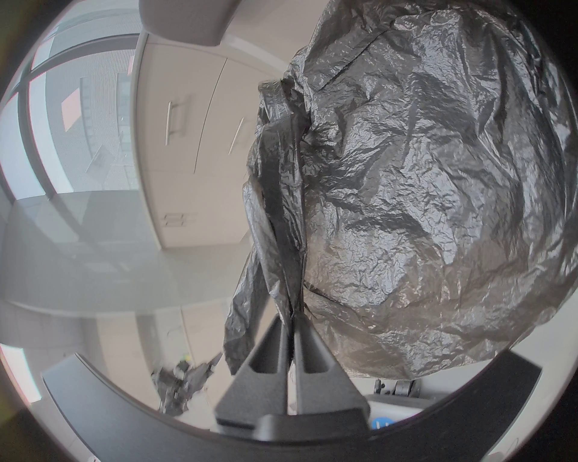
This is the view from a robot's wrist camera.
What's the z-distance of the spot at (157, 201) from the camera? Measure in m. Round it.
~0.60 metres.
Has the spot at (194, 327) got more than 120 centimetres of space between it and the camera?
Yes.
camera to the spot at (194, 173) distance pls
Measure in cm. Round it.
~56 centimetres.
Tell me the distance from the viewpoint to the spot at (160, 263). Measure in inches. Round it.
~37 inches.
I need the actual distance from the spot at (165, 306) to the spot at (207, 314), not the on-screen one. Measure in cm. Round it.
~162 centimetres.
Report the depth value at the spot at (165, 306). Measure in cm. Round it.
~84 centimetres.
